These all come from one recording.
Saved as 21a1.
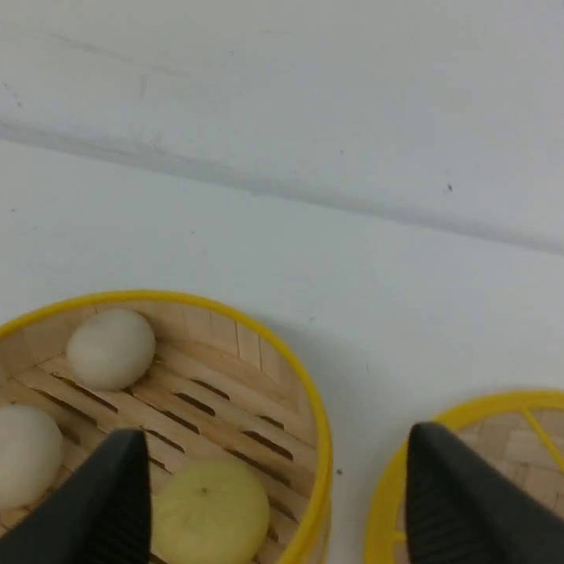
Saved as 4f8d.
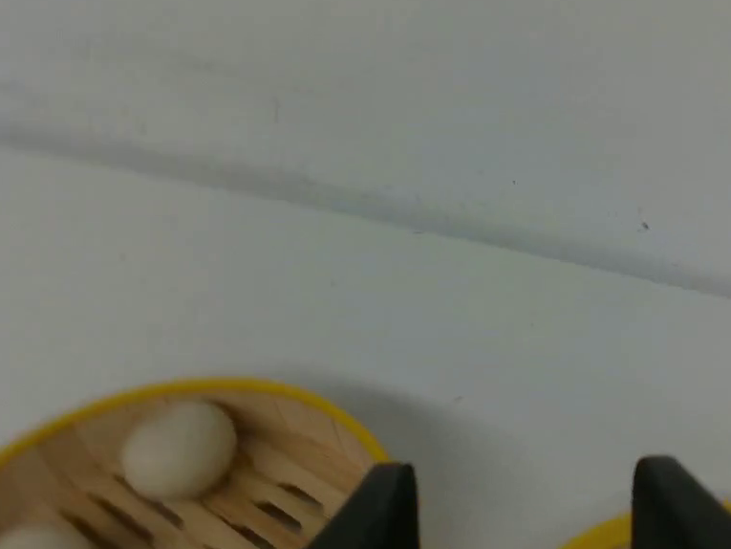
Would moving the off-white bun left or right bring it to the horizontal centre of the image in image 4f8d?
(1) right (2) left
(1)

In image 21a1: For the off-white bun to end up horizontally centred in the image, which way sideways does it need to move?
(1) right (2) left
(1)

